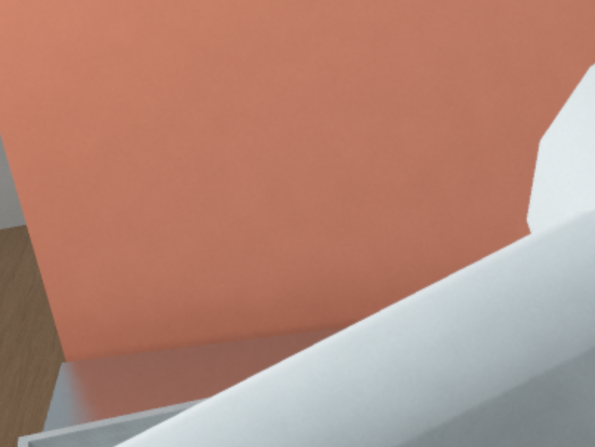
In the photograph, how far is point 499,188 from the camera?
4.711ft

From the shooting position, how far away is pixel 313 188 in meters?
1.440

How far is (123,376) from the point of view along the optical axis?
56.74 inches

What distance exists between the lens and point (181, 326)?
151.9cm
